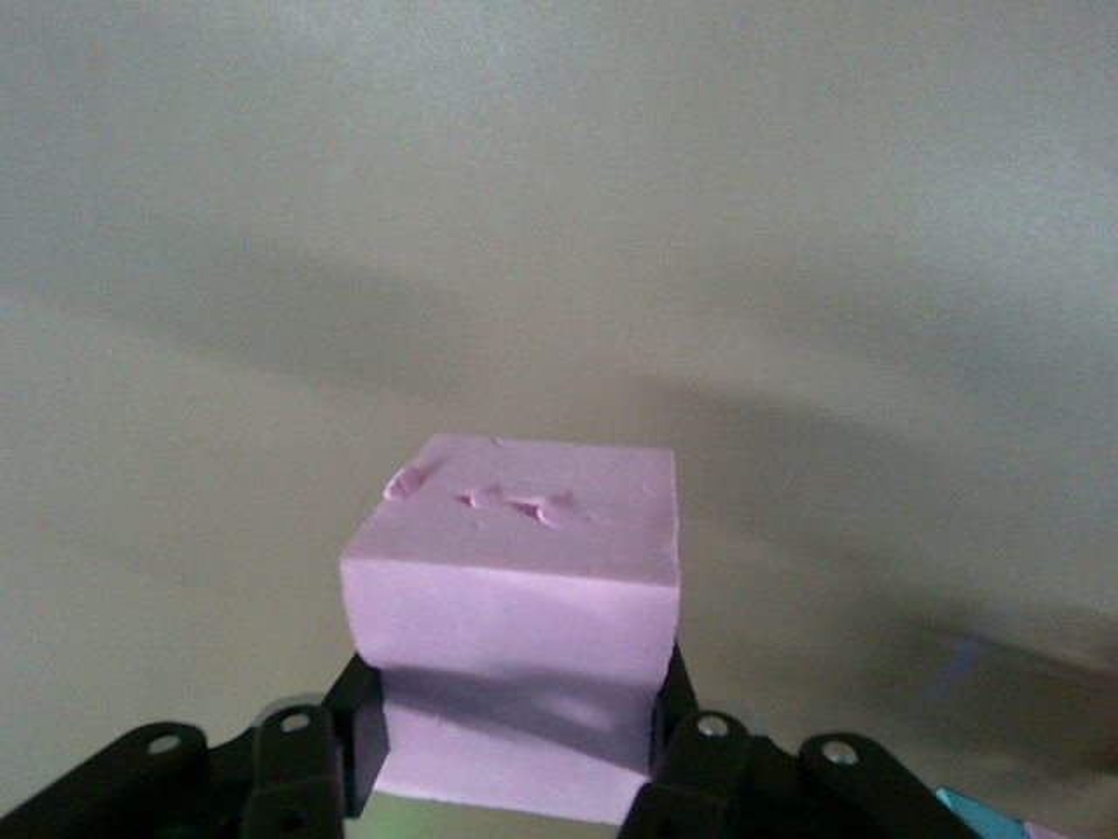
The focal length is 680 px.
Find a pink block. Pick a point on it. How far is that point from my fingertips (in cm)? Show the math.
Where the fingertips would meet: at (522, 683), depth ≈ 16.4 cm
Pink block: at (510, 575), depth ≈ 11.8 cm
Forward = object depth - fingertip depth = 11.8 - 16.4 = -4.6 cm
Right of the fingertips ≈ 0.1 cm
Down from the fingertips ≈ -3.6 cm
Distance = √(forward² + right² + down²) = √((-4.6)² + 0.1² + (-3.6)²) = 5.8 cm
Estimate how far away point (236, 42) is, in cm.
31.1
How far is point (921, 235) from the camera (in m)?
0.30
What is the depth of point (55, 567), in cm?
45.1
